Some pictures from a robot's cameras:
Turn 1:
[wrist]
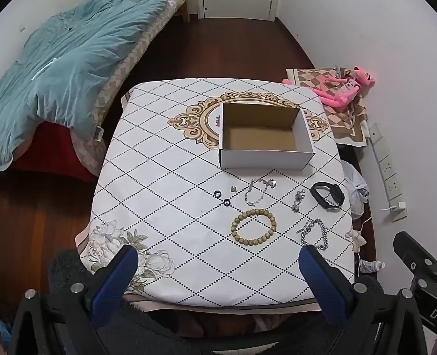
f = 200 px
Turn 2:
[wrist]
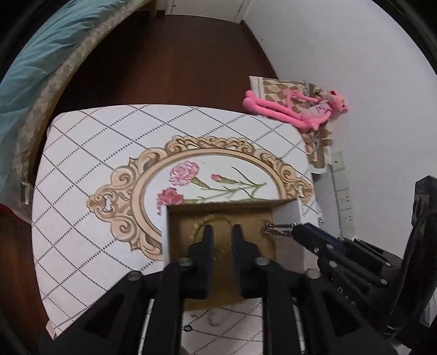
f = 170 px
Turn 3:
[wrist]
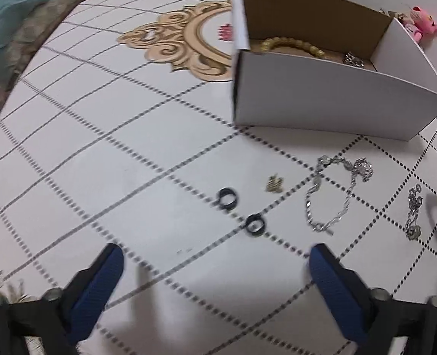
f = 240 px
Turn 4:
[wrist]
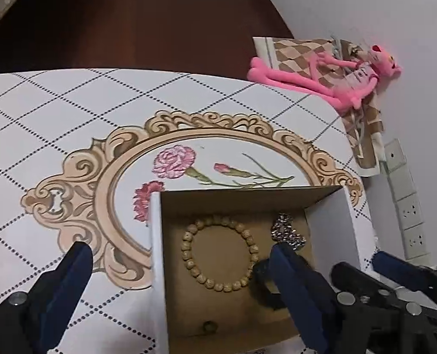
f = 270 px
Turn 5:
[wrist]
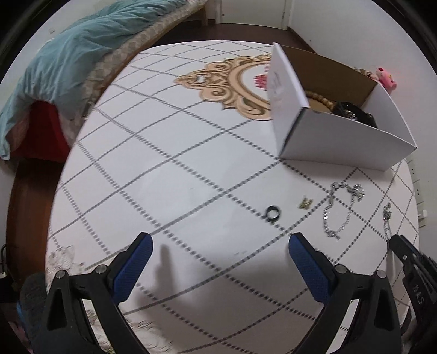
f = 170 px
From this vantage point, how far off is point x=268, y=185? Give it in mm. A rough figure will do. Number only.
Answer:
148
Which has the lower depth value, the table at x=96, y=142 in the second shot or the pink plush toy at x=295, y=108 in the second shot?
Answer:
table
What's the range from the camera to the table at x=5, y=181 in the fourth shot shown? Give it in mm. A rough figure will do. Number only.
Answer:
208
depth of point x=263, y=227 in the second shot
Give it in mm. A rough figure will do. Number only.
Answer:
264
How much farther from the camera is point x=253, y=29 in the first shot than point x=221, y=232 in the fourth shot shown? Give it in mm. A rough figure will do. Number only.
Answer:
1402
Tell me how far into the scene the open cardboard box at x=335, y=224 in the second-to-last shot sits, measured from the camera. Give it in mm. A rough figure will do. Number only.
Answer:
243
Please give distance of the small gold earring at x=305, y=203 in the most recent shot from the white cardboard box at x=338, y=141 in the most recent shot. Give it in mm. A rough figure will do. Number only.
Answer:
65
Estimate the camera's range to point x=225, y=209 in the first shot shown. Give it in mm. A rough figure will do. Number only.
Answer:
366
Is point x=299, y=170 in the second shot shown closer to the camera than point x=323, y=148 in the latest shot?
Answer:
no
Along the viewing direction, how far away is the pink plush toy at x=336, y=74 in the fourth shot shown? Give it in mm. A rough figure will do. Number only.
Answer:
786
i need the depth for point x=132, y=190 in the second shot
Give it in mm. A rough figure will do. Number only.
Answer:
225
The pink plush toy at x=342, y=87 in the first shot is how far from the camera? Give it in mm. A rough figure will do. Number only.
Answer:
731
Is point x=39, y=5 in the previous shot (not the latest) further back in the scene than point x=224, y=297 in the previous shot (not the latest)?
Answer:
yes
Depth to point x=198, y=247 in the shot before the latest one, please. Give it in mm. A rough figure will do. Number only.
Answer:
242
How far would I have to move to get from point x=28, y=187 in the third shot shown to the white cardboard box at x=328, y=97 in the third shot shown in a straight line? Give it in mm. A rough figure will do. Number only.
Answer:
240
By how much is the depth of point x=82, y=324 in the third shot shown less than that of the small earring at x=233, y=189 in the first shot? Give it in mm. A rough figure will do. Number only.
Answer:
319
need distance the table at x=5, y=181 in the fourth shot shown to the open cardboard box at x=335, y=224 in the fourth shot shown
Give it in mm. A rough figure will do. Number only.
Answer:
340
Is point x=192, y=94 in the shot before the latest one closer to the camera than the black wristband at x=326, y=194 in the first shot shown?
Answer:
yes
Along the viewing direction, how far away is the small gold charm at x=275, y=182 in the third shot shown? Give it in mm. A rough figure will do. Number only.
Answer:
154
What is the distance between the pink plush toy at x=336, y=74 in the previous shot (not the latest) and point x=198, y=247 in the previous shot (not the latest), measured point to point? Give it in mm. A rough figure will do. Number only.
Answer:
805
